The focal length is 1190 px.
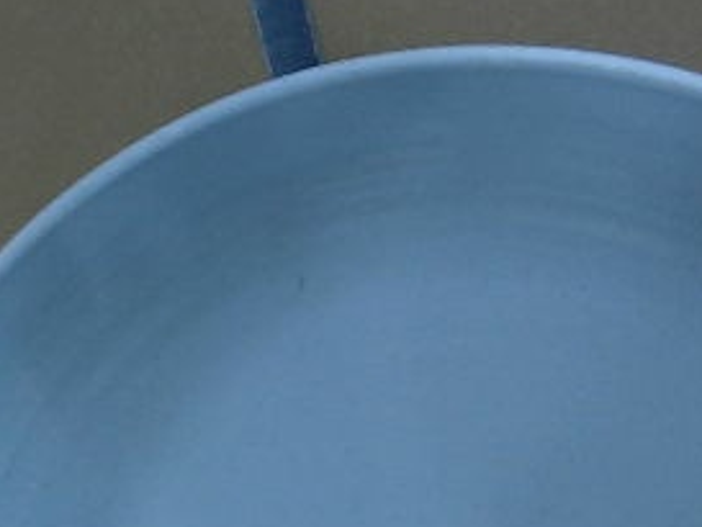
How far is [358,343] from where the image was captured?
0.635ft

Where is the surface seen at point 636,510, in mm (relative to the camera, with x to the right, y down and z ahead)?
(43, 38, 182)

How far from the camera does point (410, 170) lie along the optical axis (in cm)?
18.7

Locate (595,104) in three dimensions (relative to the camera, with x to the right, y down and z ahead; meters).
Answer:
(0.036, -0.023, 0.177)

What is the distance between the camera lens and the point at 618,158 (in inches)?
7.10

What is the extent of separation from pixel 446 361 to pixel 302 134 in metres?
0.043

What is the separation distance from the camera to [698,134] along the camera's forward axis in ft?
0.576

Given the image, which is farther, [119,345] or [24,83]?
[24,83]

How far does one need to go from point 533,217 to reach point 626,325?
0.071ft

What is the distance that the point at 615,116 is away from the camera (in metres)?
0.177

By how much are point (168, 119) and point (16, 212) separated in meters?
0.034

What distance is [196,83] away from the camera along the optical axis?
0.695 ft

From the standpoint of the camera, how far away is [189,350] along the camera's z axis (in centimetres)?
19.7

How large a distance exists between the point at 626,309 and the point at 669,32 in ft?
0.151

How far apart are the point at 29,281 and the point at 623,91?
0.097 meters

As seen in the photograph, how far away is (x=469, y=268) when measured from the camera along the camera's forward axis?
0.623 ft

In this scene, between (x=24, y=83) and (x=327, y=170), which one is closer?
(x=327, y=170)

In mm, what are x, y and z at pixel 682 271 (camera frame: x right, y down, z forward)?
(50, 1, 184)

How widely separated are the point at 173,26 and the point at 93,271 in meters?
0.050

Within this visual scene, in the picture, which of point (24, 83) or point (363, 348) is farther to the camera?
point (24, 83)

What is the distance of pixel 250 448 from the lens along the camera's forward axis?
0.196 meters
